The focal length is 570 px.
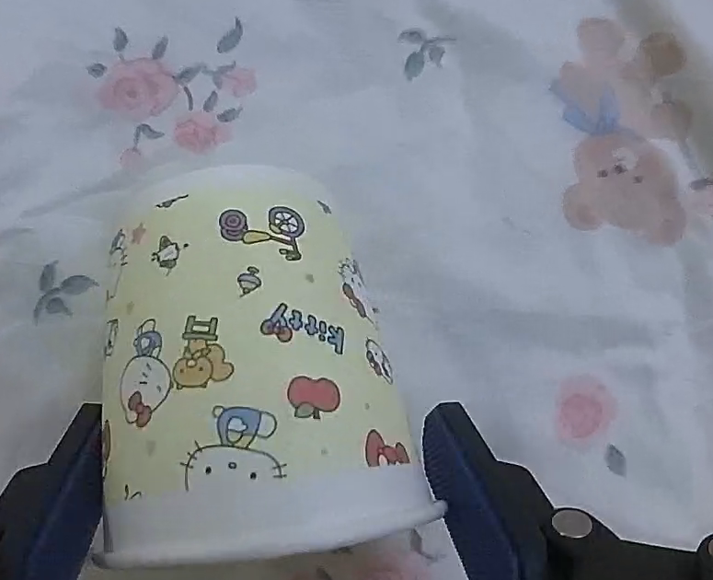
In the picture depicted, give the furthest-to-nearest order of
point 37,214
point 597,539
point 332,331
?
point 37,214, point 332,331, point 597,539

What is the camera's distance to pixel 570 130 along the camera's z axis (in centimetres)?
16.2

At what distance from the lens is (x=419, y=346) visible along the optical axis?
153 millimetres

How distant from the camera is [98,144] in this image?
154mm

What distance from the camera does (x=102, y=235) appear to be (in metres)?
0.151

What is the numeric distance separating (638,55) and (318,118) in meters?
0.112

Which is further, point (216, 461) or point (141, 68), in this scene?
point (141, 68)

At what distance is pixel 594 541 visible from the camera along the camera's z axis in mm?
69

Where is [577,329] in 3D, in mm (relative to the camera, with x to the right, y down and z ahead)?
(64, 11, 155)

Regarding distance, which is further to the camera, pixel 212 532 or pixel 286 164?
pixel 286 164

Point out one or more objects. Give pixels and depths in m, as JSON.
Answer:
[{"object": "yellow cartoon cup", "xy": [249, 365], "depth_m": 0.085}]

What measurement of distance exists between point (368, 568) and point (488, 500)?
77 millimetres

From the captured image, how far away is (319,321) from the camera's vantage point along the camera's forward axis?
94 mm

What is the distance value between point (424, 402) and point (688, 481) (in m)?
0.092

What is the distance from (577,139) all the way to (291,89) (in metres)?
0.089

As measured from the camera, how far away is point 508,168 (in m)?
0.160

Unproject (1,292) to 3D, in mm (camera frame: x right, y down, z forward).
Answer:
(-106, 2, 146)

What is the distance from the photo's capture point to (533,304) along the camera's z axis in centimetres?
15.5
